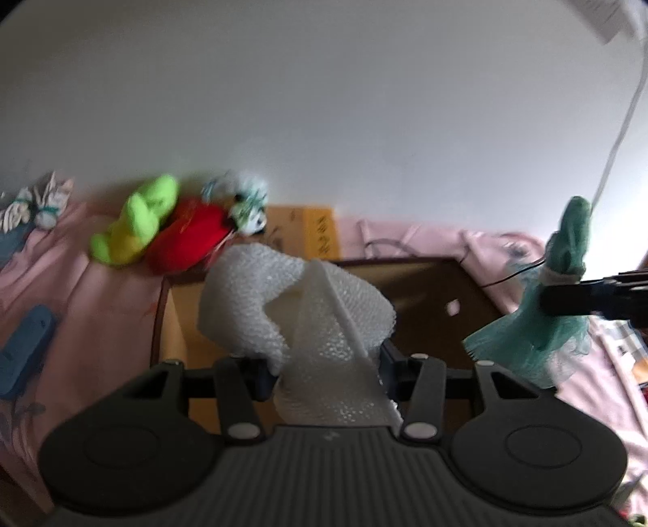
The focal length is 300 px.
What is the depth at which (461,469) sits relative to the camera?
1.82 inches

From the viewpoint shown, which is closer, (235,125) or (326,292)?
(326,292)

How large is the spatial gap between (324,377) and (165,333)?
171 mm

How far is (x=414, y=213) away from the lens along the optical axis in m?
0.59

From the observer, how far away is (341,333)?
0.351 feet

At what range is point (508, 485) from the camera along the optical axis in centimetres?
3.9

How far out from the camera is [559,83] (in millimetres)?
408

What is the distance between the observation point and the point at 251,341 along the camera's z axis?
9.0 cm

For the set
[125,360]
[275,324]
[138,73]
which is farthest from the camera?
[138,73]

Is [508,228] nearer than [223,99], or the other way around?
[223,99]

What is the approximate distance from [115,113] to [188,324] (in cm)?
41.7

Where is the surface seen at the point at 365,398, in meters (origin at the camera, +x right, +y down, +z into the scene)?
(0.012, 0.048, 0.105)

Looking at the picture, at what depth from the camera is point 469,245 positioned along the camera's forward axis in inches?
22.59

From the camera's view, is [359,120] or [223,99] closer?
[223,99]

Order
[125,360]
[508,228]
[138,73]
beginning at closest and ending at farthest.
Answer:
[125,360]
[138,73]
[508,228]

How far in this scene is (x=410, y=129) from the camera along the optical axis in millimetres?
479

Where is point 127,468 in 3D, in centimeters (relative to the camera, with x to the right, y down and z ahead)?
(-4.2, 4.0, 4.0)

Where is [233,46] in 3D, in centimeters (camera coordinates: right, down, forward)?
(-15.3, -34.1, 35.0)

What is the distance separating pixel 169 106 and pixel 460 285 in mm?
515

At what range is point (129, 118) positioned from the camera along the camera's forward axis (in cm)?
38.6

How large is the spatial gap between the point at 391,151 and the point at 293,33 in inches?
10.47

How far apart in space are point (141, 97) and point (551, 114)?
0.80 metres

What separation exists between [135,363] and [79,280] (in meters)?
0.18
